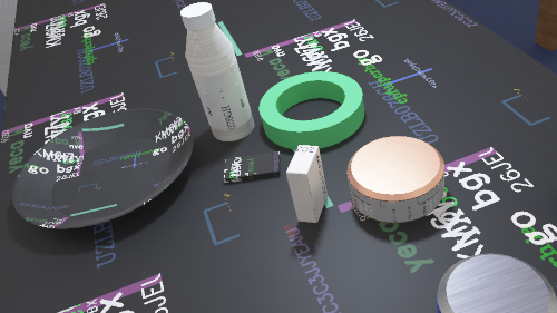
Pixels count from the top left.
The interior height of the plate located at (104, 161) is 1.9 centimeters.
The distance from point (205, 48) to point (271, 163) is 12.7 centimeters.
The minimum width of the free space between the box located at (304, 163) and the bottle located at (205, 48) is 12.5 centimeters.
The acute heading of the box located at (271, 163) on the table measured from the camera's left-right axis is 0°.
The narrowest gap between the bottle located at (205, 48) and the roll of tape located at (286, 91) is 1.1 centimeters.
